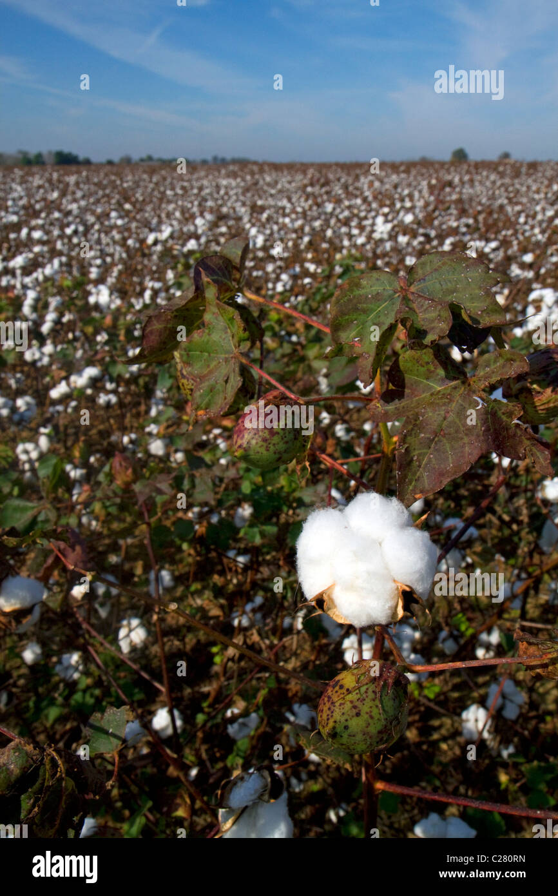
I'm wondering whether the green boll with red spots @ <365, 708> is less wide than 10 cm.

yes

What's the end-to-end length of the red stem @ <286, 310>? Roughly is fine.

Physically, the red stem @ <286, 310> is about 7 cm in length.

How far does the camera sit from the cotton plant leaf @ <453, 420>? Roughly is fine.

From the lens, the cotton plant leaf @ <453, 420> is about 36 cm away.

